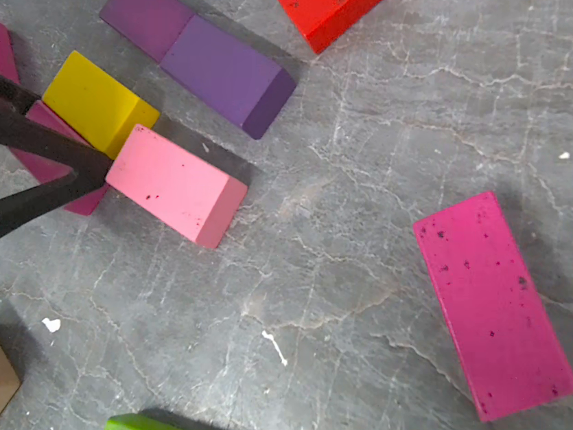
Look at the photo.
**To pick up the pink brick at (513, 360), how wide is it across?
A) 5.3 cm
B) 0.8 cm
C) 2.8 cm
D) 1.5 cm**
C) 2.8 cm

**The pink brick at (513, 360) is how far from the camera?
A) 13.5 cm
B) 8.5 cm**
A) 13.5 cm

